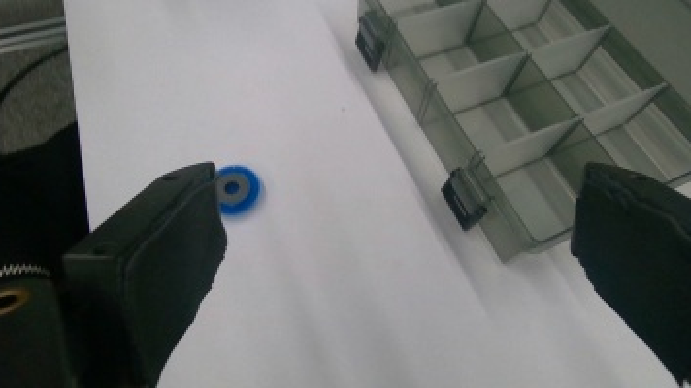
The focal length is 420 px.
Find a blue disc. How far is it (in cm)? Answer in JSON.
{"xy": [237, 181], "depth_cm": 22.8}
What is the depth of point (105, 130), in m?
0.247
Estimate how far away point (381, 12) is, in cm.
25.2
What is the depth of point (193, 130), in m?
0.250
